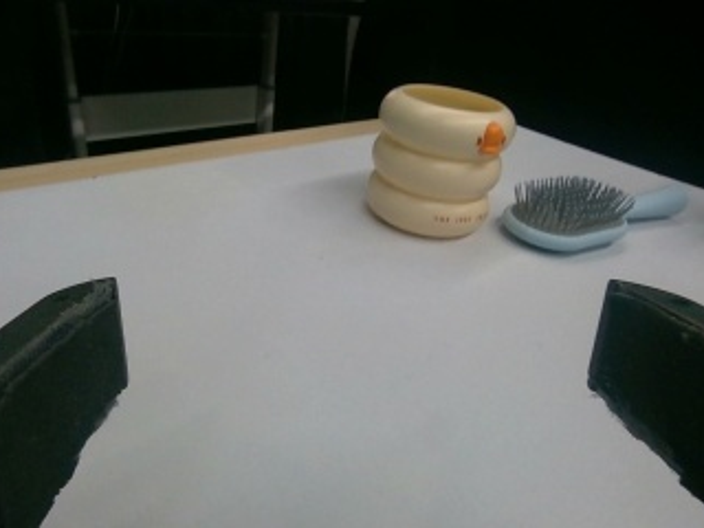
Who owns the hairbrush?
I can't tell from the photo who owns it.
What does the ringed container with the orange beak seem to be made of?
It seems to be made of smooth plastic or ceramic, but the photo doesn't settle which.
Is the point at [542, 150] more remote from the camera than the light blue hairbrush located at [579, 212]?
Yes.
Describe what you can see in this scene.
A cream container shaped like stacked rings, with an orange beak on its side, stands on a white tabletop next to a light blue hairbrush lying bristles up. Two dark gripper fingers reach in from the left and right edges. The background is mostly dark, with part of a metal-framed structure visible behind the table.
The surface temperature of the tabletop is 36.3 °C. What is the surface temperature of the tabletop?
36.3 °C
